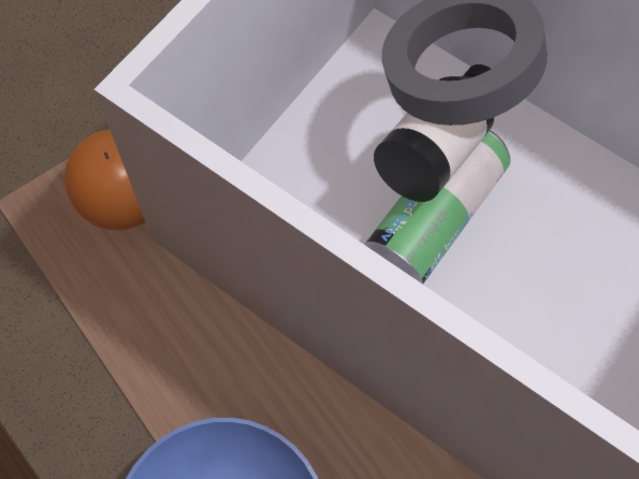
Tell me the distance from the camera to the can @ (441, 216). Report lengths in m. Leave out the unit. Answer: 0.652
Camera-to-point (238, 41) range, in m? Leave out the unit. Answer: 0.585
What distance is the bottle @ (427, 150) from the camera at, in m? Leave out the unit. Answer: 0.602
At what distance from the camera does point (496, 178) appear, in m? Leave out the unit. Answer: 0.683
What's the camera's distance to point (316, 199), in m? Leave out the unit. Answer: 0.711
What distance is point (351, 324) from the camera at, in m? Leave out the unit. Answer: 0.539
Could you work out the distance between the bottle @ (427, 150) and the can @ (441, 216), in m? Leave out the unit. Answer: 0.068
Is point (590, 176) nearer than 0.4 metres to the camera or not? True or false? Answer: False
